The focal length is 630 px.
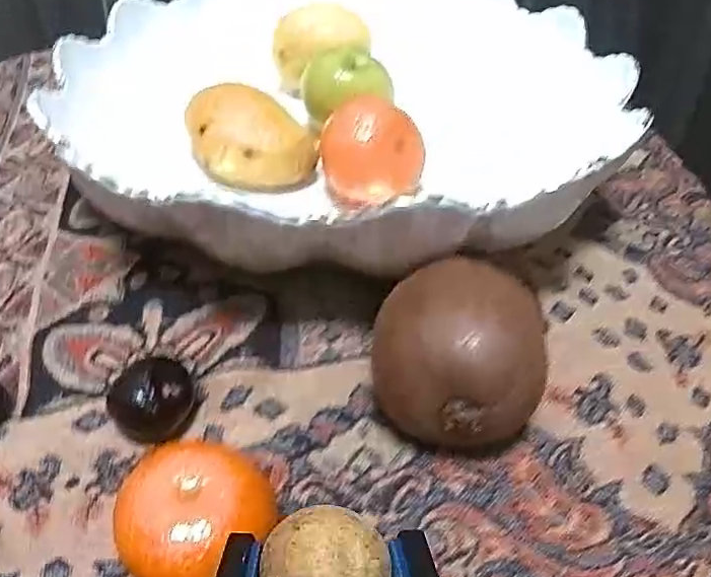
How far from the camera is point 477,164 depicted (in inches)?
12.10

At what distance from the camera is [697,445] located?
0.198 m

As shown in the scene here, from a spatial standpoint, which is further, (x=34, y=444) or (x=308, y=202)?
(x=308, y=202)

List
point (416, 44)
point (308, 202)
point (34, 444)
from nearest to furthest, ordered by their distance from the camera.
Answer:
1. point (34, 444)
2. point (308, 202)
3. point (416, 44)

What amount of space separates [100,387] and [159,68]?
20.2 centimetres

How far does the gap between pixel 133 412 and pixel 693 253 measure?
0.848 feet

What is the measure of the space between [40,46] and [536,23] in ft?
1.477

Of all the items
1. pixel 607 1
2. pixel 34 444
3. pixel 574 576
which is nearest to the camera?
pixel 574 576

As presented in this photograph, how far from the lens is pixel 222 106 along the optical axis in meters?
0.278

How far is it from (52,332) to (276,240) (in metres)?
0.104

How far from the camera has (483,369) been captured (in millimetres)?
173

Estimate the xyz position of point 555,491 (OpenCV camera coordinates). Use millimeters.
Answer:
(65, 64, 187)

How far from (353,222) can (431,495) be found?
87 millimetres

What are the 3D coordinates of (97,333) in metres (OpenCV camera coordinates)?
(-0.101, 0.015, 0.231)

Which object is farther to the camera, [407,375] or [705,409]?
[705,409]

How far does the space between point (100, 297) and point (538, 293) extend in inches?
7.09

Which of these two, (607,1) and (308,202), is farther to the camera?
(607,1)

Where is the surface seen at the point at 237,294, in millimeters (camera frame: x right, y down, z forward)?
(-47, 2, 247)

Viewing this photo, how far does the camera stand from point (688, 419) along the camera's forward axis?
0.207 meters

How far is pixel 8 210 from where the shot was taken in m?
0.288

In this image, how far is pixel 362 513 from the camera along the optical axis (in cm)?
17.9

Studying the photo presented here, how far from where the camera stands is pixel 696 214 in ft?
1.000

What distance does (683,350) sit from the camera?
0.231 meters
